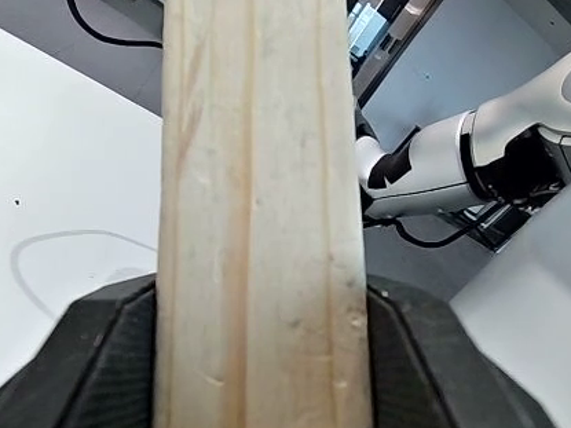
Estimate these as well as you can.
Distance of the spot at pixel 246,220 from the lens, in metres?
Roughly 0.085 m.
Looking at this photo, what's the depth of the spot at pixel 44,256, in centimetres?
It's roughly 29.7 cm from the lens.
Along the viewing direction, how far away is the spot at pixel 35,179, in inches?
That's 14.1 in.
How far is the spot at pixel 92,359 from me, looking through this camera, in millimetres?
Looks like 57 mm.
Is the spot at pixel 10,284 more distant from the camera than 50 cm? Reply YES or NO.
NO
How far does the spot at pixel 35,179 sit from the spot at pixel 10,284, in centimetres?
Estimated: 12.8 cm.
